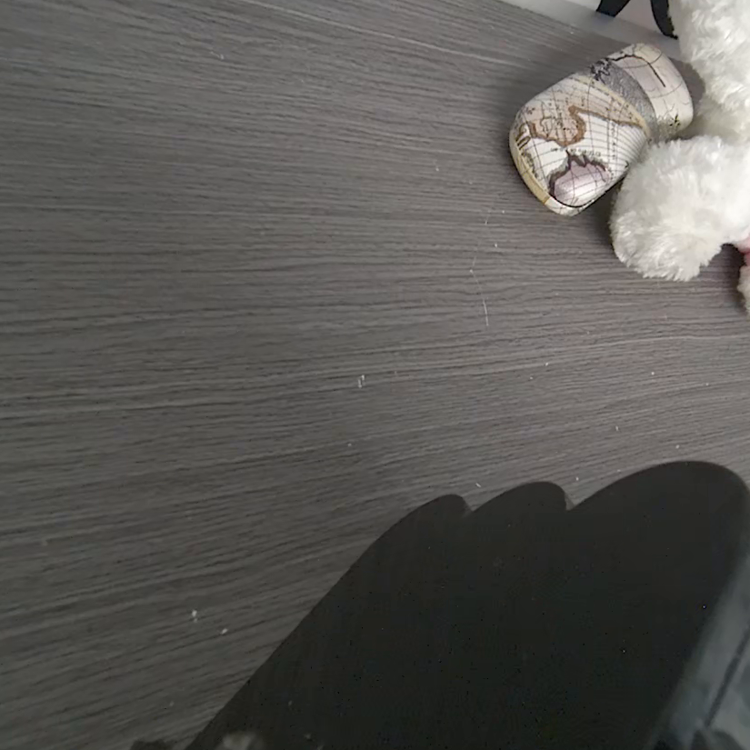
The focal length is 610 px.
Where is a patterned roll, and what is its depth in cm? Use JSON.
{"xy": [590, 123], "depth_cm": 34.4}
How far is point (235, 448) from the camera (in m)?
0.245
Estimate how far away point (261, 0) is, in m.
0.287
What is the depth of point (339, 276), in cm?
28.3
